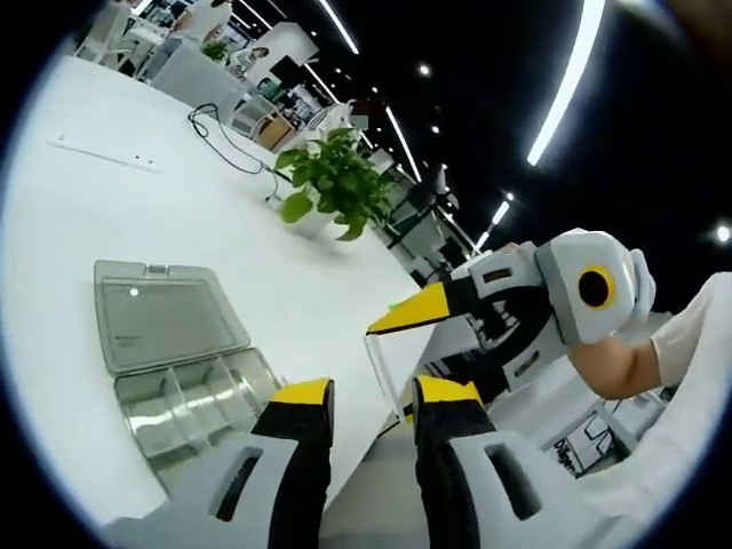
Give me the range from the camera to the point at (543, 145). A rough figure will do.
Somewhere near 71 inches.
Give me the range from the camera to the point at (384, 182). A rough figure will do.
Somewhere near 25 inches.
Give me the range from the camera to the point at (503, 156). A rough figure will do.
Somewhere near 125 inches.
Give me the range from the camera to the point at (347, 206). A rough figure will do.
Somewhere near 24 inches.
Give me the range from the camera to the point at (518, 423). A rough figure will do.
Somewhere near 62 inches.
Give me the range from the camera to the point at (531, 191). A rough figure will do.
Somewhere near 126 inches.
